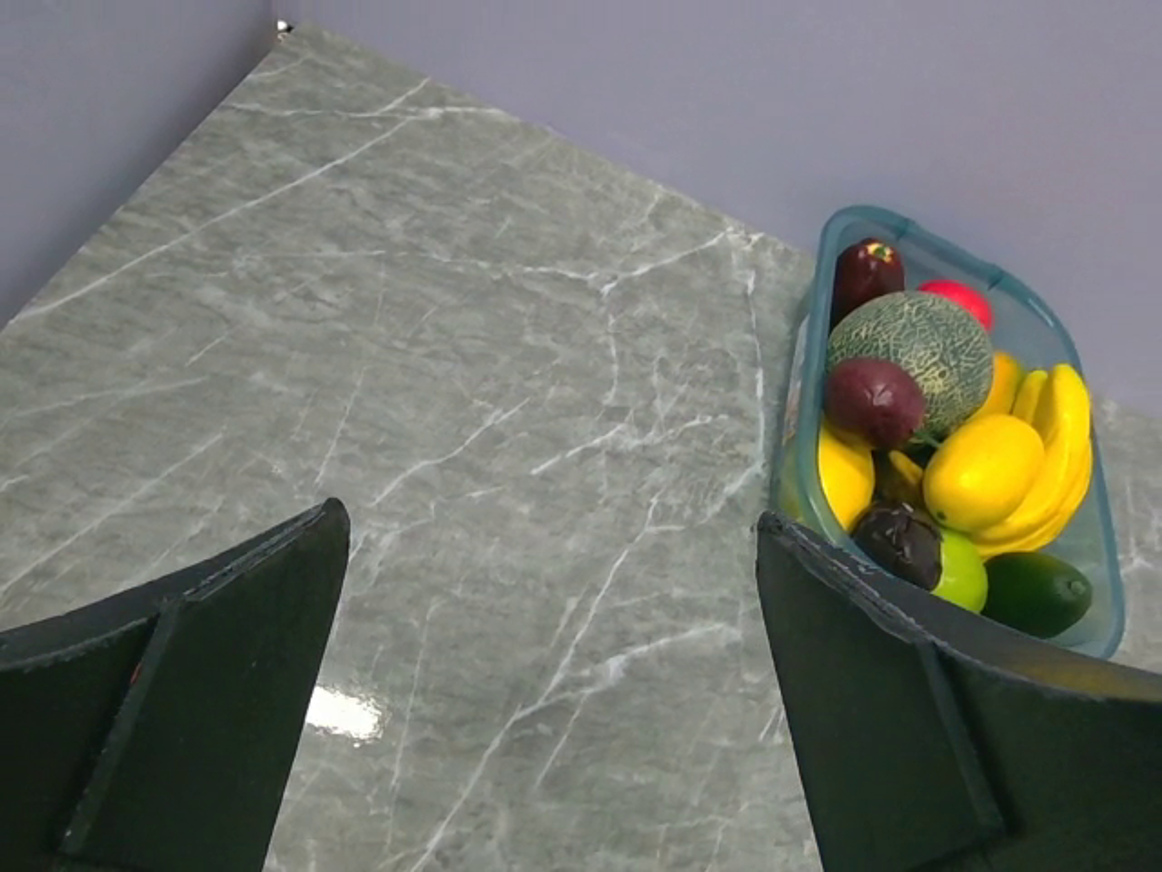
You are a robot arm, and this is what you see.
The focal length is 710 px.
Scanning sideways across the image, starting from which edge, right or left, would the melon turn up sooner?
Right
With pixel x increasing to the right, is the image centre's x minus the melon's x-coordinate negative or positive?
Negative
